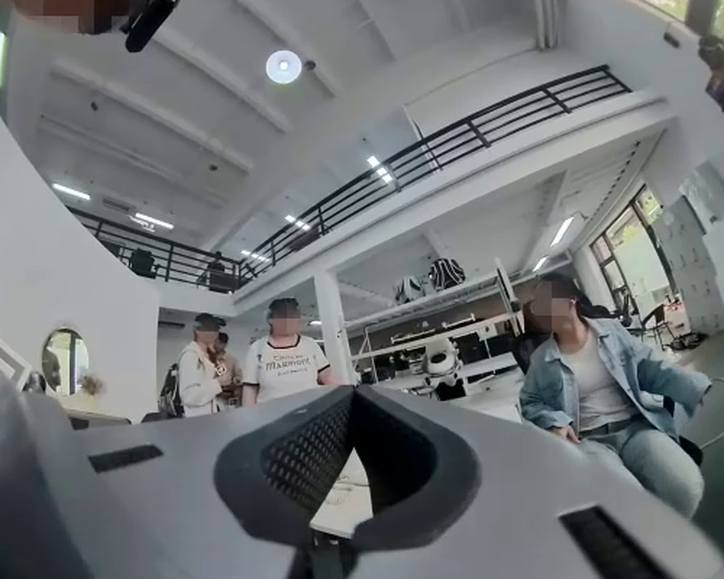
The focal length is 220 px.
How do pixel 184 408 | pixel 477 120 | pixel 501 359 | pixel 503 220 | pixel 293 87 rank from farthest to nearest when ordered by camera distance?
pixel 293 87
pixel 503 220
pixel 477 120
pixel 501 359
pixel 184 408

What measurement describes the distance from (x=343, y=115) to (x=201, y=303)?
4.650m

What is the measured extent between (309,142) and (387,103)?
1.827 m

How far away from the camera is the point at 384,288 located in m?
4.935

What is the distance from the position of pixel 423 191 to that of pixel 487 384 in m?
2.356

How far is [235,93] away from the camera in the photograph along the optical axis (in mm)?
3130

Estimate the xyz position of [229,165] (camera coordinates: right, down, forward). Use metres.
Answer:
(-3.522, -3.257, 4.754)

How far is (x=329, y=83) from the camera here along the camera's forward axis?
3.324m

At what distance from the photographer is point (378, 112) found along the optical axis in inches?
126.48

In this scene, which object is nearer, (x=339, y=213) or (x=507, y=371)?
(x=507, y=371)

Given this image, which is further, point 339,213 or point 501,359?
point 339,213

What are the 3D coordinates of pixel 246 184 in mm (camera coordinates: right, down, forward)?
(-3145, -2843, 5167)

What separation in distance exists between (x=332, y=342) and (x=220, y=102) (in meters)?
5.406

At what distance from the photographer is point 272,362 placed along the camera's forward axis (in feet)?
3.768

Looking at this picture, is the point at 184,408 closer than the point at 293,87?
Yes

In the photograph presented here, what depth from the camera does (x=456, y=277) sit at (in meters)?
2.165

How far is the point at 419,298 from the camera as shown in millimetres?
2307

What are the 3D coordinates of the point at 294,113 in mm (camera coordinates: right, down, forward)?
(-1534, -3996, 3998)

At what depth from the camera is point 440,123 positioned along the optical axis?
2.743 m

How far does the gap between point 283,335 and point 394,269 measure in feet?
9.971

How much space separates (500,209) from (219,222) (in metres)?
7.158

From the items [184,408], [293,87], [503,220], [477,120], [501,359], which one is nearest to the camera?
[184,408]

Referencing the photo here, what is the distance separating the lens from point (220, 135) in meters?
3.976
